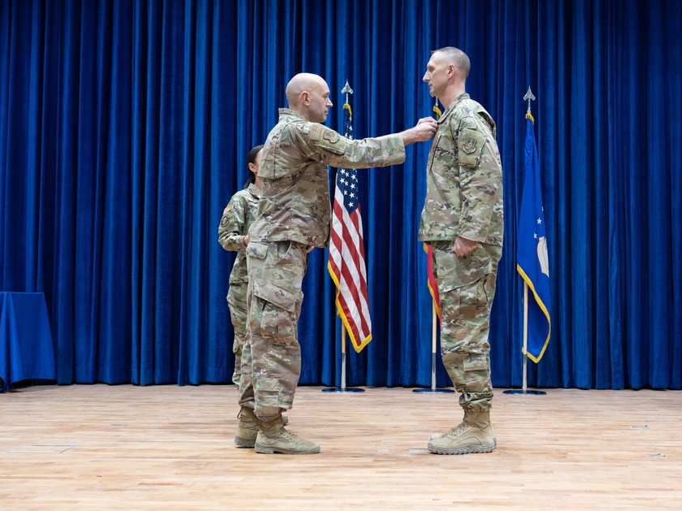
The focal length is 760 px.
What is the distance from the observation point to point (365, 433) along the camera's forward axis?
3476 millimetres

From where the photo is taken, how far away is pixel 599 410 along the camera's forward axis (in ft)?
14.7

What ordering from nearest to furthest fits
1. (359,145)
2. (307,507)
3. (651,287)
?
1. (307,507)
2. (359,145)
3. (651,287)

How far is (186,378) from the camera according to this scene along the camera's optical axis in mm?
6043

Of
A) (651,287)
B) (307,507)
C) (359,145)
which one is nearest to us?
(307,507)

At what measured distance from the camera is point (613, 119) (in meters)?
6.03

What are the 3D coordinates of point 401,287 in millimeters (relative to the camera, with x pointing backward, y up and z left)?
(-6035, -253, -482)

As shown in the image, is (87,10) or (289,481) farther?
(87,10)

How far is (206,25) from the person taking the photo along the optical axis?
6311mm

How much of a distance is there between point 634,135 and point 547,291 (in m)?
1.57

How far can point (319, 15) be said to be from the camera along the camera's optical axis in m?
6.29

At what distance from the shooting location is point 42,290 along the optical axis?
6268 millimetres

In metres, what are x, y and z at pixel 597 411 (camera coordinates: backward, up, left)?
(-4.44, -0.92, -1.51)

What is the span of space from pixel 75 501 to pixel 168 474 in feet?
1.35

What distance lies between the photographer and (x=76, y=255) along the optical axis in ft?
20.6

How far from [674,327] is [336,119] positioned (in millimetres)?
3176

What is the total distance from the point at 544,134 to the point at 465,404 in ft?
12.0

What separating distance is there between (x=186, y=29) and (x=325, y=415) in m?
3.71

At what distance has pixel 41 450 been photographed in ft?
9.83

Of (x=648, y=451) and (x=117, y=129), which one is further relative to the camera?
(x=117, y=129)

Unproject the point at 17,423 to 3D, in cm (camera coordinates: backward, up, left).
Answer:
(-380, -84, 161)

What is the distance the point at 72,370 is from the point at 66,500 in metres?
4.28

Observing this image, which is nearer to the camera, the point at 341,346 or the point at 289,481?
the point at 289,481
